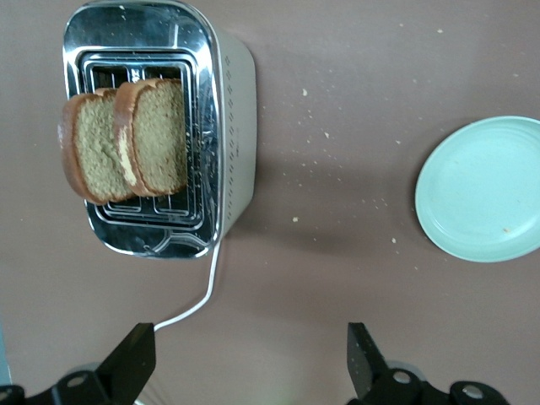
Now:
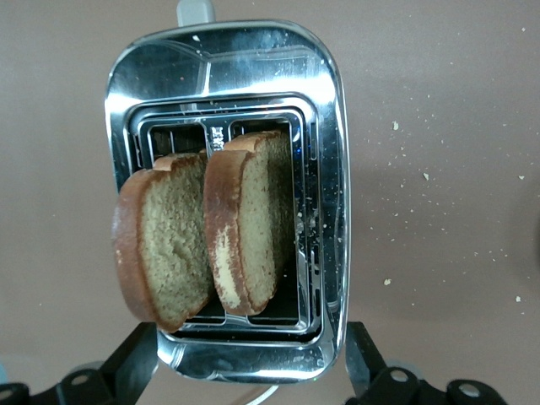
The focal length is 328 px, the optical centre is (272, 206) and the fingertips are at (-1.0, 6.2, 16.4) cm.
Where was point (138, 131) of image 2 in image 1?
[85, 68]
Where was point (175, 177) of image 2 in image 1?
[106, 101]
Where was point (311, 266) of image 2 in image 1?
[196, 172]
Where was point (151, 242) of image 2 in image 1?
[83, 138]
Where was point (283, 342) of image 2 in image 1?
[178, 226]
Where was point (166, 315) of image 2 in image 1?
[93, 191]
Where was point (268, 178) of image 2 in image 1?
[172, 110]
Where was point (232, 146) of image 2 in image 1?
[141, 82]
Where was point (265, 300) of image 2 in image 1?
[161, 190]
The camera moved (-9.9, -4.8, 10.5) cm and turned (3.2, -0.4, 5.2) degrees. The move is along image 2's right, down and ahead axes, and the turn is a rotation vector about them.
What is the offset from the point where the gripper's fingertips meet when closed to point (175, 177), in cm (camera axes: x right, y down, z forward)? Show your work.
Same point in image 1: (106, 101)
Lens distortion: small
With the camera's turn undone = (106, 101) rotated by (-3.2, 0.4, -5.2) degrees = (103, 136)
Disparity in x = 103 - 175 = -72 px
Pixels from centre = 103 - 272 = -169 px
Depth = (focal length * move right - pixels from centre * move ahead) / disparity = (328 * (-9.9) - (-169) * 10.5) / (-72) = (-3247.2 - (-1774.5)) / (-72) = -1472.7 / (-72) = 20.5 cm
Right of the camera = (x - centre x) * depth / focal length = (175 - 272) * 20.5 / 328 = -6.1 cm
Down from the camera = (y - centre y) * depth / focal length = (177 - 206) * 20.5 / 328 = -1.8 cm
From the fingertips = (right, down, depth) - fingertips = (-6.1, -1.8, 20.5) - (-1.0, 6.2, 16.4) = (-5.1, -8.0, 4.1) cm
Between the fingers? no
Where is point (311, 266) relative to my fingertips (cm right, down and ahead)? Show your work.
Same point in image 1: (196, 172)
Lens distortion: small
With the camera's turn undone = (196, 172) rotated by (-3.2, 0.4, -5.2) degrees = (197, 197)
Disparity in x = 197 - 311 = -114 px
Pixels from centre = 197 - 272 = -75 px
Depth = (focal length * move right - pixels from centre * move ahead) / disparity = (328 * (-9.9) - (-75) * 10.5) / (-114) = (-3247.2 - (-787.5)) / (-114) = -2459.7 / (-114) = 21.6 cm
Right of the camera = (x - centre x) * depth / focal length = (311 - 272) * 21.6 / 328 = 2.6 cm
Down from the camera = (y - centre y) * depth / focal length = (266 - 206) * 21.6 / 328 = 4.0 cm
From the fingertips = (right, down, depth) - fingertips = (2.6, 4.0, 21.6) - (-1.0, 6.2, 16.4) = (3.6, -2.2, 5.2) cm
Between the fingers? no
